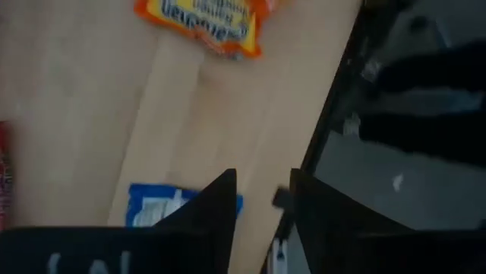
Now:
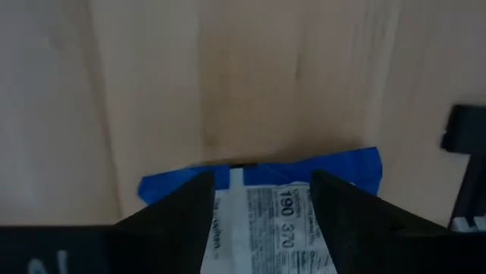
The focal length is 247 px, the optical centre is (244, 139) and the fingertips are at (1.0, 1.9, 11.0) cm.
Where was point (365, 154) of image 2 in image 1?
[237, 197]
